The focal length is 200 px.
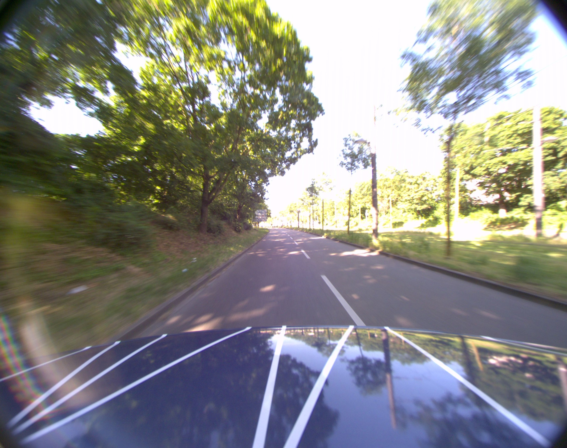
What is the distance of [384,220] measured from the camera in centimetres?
4650

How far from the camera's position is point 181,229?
1122 centimetres

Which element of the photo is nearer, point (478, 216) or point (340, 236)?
point (340, 236)

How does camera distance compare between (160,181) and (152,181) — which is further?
(160,181)

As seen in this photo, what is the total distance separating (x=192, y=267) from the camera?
669 cm

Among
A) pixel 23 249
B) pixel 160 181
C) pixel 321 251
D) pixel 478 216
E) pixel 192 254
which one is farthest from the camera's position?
pixel 478 216

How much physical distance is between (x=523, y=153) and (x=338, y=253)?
23258 millimetres

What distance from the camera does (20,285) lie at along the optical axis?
3.19 metres

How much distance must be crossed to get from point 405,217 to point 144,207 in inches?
1742

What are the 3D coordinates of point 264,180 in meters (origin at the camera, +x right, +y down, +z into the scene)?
(-2.05, -4.61, 20.27)

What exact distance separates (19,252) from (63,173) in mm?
2742

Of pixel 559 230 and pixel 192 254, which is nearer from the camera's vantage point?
pixel 192 254

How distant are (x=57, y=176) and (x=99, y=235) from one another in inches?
82.3

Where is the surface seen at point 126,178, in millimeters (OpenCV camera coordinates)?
(-7612, -2276, 9556)

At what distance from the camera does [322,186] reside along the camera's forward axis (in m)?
26.8

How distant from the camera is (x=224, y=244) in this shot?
1234 cm

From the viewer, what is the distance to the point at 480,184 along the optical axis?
958 inches

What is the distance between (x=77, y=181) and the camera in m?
7.41

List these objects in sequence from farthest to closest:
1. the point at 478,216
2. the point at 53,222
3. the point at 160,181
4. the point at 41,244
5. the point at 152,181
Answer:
the point at 478,216 → the point at 160,181 → the point at 152,181 → the point at 53,222 → the point at 41,244

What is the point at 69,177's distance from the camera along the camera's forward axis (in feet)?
19.5

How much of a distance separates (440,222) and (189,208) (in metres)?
36.1

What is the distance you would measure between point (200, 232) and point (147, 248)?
222 inches

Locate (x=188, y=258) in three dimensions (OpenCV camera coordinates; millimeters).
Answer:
(-3747, 1245, 7718)
